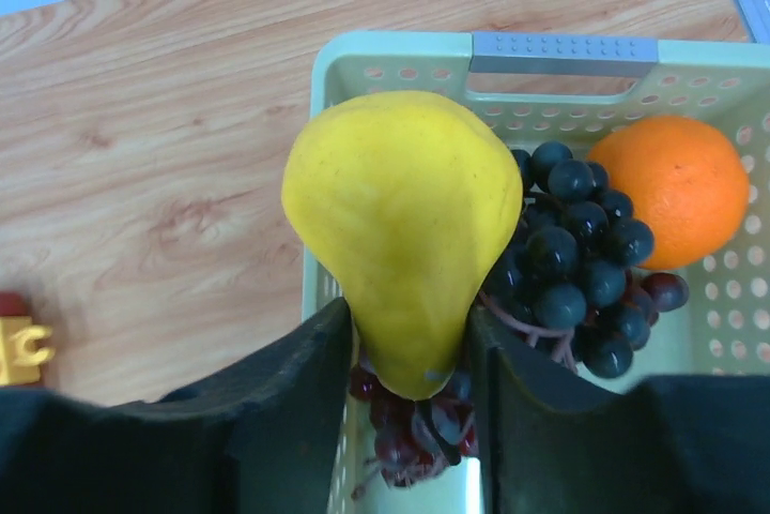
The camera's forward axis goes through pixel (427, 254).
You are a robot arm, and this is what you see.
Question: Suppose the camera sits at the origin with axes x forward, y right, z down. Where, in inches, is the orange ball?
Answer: (7.7, 4.1, -1.1)

